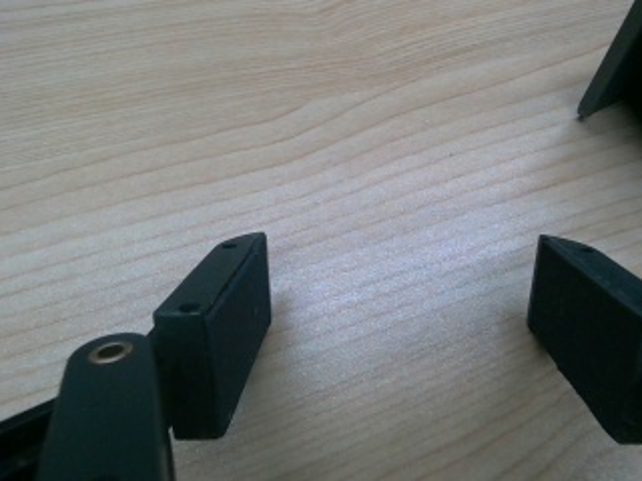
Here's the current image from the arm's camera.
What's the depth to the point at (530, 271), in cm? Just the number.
10.9

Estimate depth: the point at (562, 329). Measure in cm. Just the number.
7.7

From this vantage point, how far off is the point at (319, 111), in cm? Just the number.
14.2

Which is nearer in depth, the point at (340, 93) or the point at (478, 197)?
point at (478, 197)

